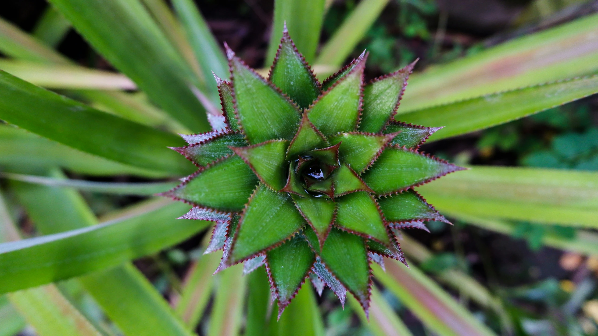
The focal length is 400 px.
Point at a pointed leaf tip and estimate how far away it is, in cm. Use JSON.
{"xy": [405, 170], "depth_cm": 16.2}
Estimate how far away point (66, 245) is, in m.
0.212
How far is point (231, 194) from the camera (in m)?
0.163
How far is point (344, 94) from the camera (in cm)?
16.3
